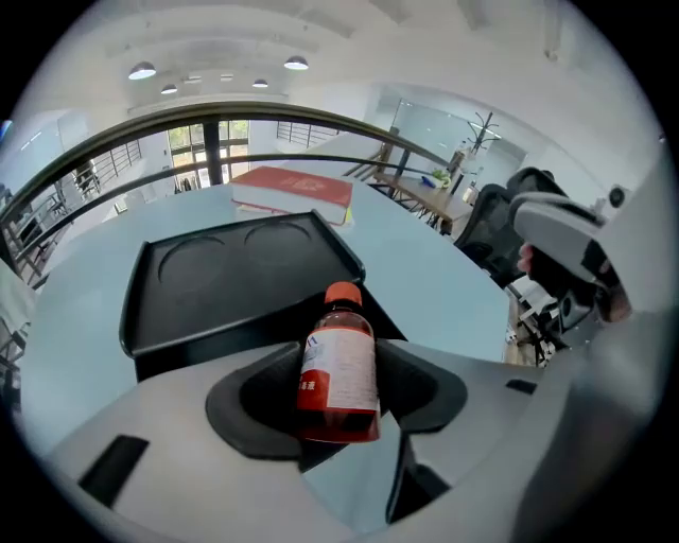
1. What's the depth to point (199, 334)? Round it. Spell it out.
Ten centimetres.
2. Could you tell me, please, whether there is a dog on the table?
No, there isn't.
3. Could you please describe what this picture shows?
A gripper holds a small labelled bottle with an orange-red cap above a light-coloured table in a bright indoor space.
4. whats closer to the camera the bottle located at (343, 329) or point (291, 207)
The bottle located at (343, 329).
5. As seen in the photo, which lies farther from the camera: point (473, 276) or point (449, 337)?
Point (473, 276).
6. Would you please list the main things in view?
A capped bottle, a gripper, a black tray, a red book-like item, a table, a railing, a black chair and ceiling lamps.
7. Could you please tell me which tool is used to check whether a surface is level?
A spirit level.
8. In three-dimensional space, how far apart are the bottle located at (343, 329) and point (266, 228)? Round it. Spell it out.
Seventeen centimetres.
